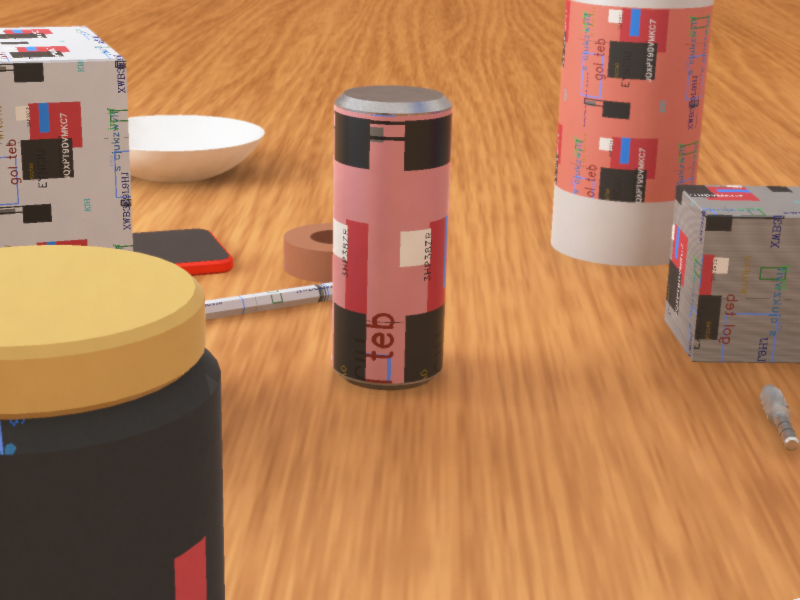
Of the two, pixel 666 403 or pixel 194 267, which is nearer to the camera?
pixel 666 403

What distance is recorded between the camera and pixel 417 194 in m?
0.60

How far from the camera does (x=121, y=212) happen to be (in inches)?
20.42

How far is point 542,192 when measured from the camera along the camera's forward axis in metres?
1.01

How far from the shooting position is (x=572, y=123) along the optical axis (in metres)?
0.83

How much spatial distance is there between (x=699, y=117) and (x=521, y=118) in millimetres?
469

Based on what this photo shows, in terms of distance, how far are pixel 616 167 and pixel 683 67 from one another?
70 mm

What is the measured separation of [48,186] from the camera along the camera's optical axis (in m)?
0.51

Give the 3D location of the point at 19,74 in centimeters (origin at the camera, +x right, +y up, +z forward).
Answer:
(-13.7, 8.1, 49.0)

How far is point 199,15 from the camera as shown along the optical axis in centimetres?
199.7

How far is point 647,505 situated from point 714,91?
3.329ft

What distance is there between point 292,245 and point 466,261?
0.368 feet

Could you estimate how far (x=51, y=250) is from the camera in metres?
0.32

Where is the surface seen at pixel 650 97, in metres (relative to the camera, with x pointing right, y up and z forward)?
(0.147, 0.119, 0.798)

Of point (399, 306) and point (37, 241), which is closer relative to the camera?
point (37, 241)

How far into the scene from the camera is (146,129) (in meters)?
1.08

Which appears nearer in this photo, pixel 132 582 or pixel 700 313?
pixel 132 582
